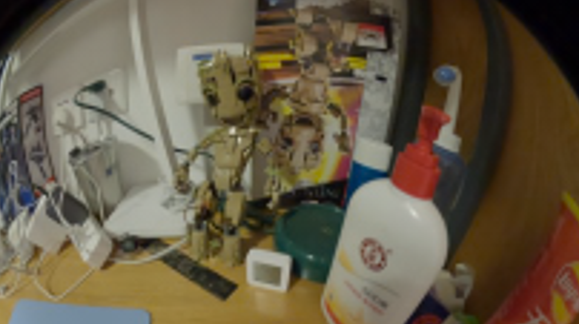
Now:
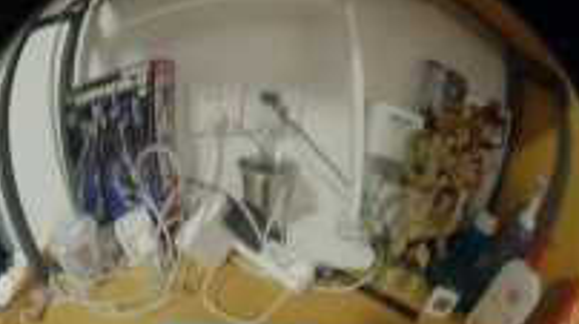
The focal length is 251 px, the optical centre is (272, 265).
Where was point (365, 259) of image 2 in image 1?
[182, 224]
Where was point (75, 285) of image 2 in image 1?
out of view
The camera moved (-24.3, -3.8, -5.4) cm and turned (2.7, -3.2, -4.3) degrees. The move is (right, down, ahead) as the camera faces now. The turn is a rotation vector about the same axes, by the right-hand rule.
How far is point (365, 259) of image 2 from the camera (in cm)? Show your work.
Match in image 1: (182, 224)
Lens distortion: too large to triangulate
Depth by eye ≈ 37.6 cm
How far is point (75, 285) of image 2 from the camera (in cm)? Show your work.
Match in image 1: out of view, so can't triangulate
Depth by eye ≈ 31.1 cm
